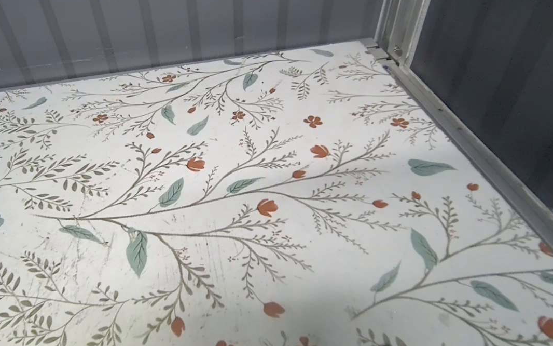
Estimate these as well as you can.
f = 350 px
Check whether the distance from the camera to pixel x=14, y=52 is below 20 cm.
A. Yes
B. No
B
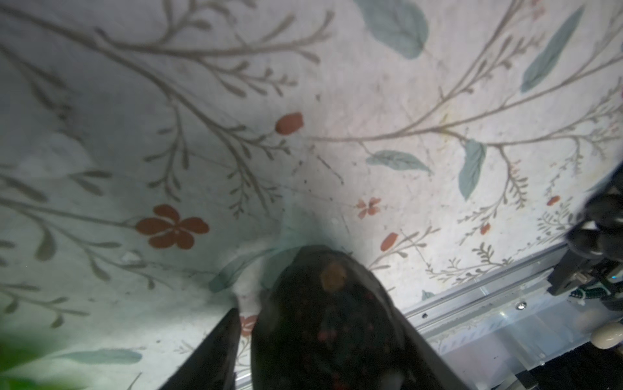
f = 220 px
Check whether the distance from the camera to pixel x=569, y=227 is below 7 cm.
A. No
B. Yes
A
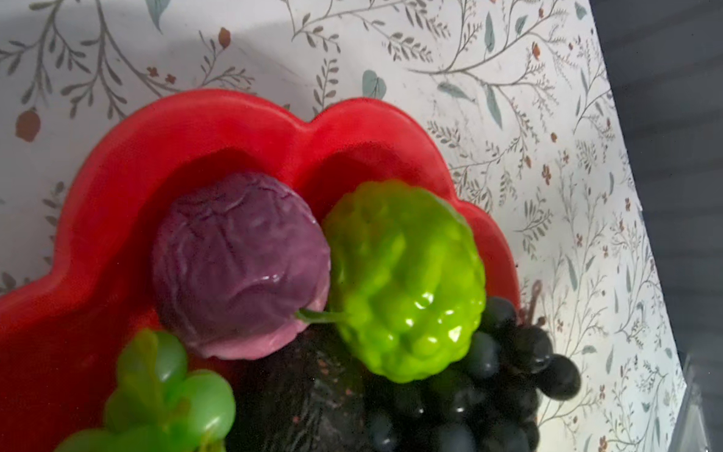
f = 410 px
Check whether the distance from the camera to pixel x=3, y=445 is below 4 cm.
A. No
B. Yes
A
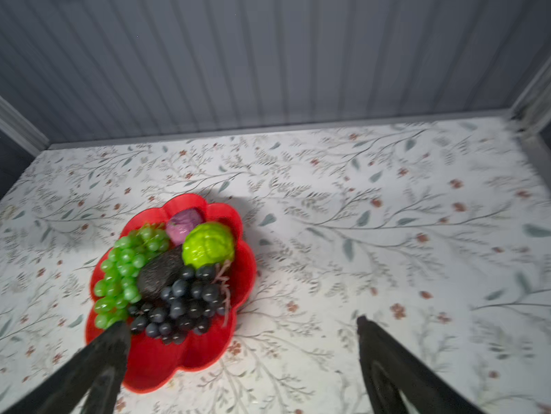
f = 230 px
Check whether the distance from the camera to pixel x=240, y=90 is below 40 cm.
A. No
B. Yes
A
